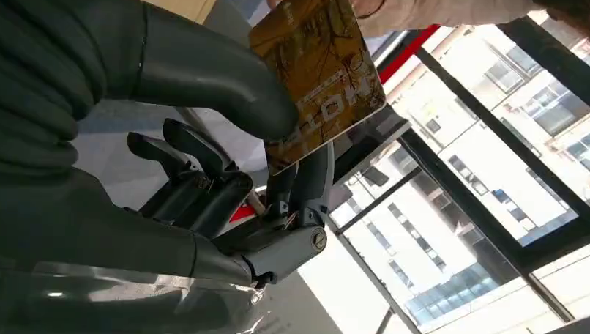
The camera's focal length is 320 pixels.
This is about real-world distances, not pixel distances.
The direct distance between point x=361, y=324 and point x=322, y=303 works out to 44.2 cm.
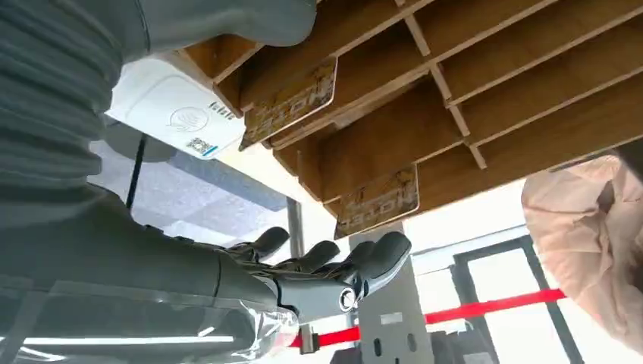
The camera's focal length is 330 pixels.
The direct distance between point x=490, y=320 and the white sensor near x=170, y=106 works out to 335.1 cm.
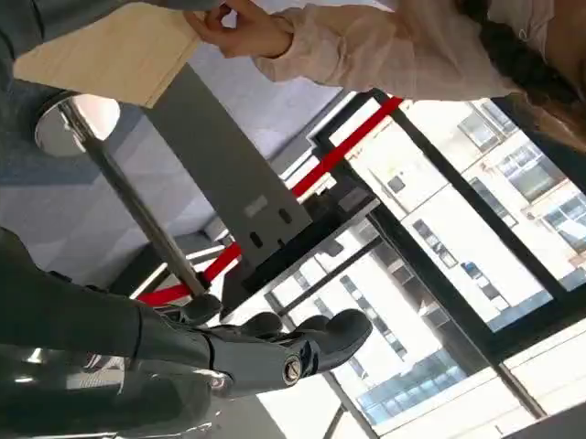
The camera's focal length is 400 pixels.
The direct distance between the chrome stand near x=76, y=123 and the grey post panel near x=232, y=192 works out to 78.1 cm.
